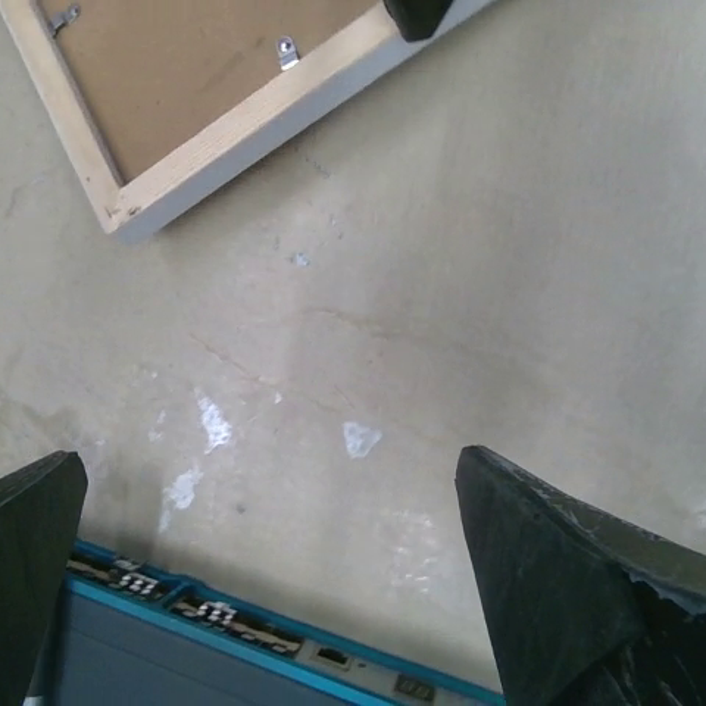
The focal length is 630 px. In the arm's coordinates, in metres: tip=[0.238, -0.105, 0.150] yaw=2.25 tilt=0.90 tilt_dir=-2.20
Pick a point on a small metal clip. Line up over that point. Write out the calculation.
Small metal clip: at (287, 52)
Where the gripper would land: (379, 426)
Offset right in the picture ≈ -0.038 m
Offset up in the picture ≈ 0.165 m
Picture right, in the arm's axes = (cos(yaw), sin(yaw)) = (cos(2.25), sin(2.25)) = (-0.628, 0.778)
Picture up, in the arm's axes = (-sin(yaw), cos(yaw)) = (-0.778, -0.628)
Move = offset right × picture right + offset up × picture up = -0.038 × (-0.628, 0.778) + 0.165 × (-0.778, -0.628) = (-0.105, -0.133) m
Target = tip + move = (0.238, -0.105) + (-0.105, -0.133) = (0.133, -0.238) m
Distance to move = √((-0.105)² + (-0.133)²) = 0.169 m
Already lined up (within 0.02 m)? 0.169 ≥ 0.02, so no
